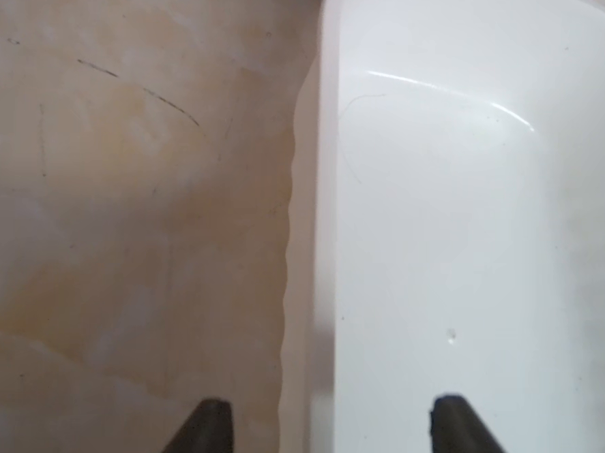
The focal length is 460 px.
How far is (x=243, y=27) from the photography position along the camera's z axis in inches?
7.50

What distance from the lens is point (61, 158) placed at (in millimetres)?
156

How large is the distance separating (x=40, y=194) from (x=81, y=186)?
0.039 ft

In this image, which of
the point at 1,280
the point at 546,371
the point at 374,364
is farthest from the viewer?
the point at 546,371

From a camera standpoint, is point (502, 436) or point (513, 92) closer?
point (502, 436)

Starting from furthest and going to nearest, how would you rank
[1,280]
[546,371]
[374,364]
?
[546,371] → [374,364] → [1,280]

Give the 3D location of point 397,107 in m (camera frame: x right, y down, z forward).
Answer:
(0.044, -0.051, 0.203)

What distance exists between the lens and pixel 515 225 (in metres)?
0.213

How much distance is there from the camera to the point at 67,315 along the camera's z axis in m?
0.148

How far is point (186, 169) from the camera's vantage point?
170mm

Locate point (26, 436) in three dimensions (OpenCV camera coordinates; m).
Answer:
(-0.076, 0.053, 0.139)

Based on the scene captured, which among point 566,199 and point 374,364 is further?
point 566,199

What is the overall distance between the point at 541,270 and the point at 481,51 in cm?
9.9

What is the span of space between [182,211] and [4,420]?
0.073 m

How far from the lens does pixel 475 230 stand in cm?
20.4

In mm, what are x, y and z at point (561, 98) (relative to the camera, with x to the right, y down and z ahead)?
(124, -57, 207)

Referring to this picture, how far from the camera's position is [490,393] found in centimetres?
18.8

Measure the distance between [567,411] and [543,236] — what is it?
0.231 feet

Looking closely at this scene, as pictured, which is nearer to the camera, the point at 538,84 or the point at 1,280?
the point at 1,280

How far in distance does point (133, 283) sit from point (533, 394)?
0.162 meters

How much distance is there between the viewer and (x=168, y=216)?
0.164m

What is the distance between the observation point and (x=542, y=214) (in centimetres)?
21.9

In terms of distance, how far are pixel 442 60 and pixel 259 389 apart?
0.149 metres
